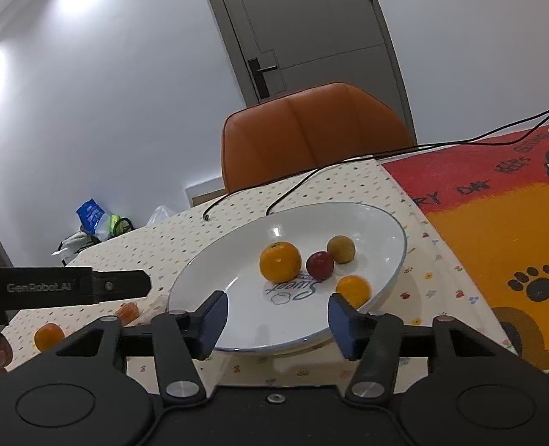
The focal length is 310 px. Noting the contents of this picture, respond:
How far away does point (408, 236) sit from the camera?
0.29m

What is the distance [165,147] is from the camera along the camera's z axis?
5.943 ft

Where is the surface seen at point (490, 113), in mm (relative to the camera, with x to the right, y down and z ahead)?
(739, -376, 849)

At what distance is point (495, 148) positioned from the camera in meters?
0.42

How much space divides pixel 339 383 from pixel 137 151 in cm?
196.1

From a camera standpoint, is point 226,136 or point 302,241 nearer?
point 302,241

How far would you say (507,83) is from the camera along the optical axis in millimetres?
684

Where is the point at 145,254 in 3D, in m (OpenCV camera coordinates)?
(-0.216, 0.053, 0.495)

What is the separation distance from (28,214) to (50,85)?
3.589ft

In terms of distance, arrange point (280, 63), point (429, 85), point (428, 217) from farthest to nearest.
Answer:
point (280, 63)
point (429, 85)
point (428, 217)

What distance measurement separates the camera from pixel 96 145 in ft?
5.94

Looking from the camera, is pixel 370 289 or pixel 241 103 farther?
pixel 241 103

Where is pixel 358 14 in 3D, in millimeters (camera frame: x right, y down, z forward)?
(469, -1167, 1437)

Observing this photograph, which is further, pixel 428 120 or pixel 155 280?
pixel 428 120

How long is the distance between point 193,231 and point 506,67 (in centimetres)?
95.0

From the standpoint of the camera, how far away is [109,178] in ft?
6.24

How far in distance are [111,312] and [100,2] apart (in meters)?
2.07

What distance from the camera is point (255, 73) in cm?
161.6

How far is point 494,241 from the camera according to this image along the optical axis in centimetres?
24.2

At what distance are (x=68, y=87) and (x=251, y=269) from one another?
2129mm

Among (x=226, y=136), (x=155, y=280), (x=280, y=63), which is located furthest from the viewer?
(x=280, y=63)

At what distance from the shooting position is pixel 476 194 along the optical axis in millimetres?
328

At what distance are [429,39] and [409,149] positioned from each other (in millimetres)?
911
